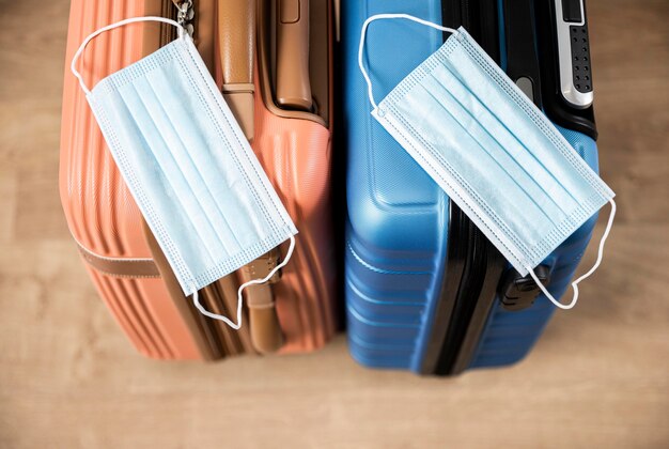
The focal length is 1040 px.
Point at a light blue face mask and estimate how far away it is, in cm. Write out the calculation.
Position in the image: (187, 165)
Endpoints: (114, 24), (240, 323)
Apparent size = sqrt((240 - 114)**2 + (323 - 24)**2) = 324 px
True size ~ 25.4 cm
Distance = focal length * true size / apparent size = 1040 * 25.4 / 324 = 81.5 cm
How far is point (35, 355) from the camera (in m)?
1.06
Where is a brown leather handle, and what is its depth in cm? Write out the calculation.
Position in the image: (263, 304)
Endpoints: (260, 257), (266, 353)
Apparent size = sqrt((266 - 260)**2 + (353 - 257)**2) = 96 px
True size ~ 8.4 cm
Distance = focal length * true size / apparent size = 1040 * 8.4 / 96 = 91.0 cm
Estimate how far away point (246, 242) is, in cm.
81.1
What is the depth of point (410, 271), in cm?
82.5
